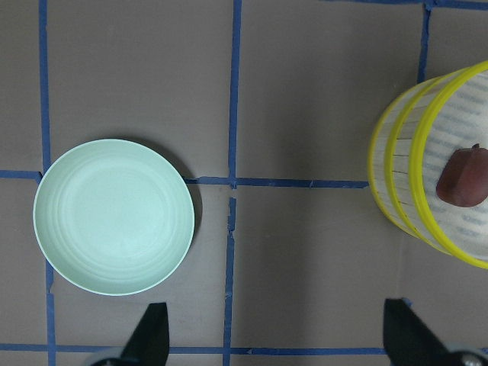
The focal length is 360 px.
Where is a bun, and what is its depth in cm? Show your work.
Location: (463, 175)
Endpoints: (462, 149), (462, 207)
Size in pixels = 207 - 149 = 58 px
Real size ≈ 6.1 cm
Distance from the camera = focal length × real size / size in pixels = 360 × 6.1 / 58 = 37.9 cm
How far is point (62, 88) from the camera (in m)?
0.455
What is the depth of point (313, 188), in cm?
48.7
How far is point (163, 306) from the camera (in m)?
0.141
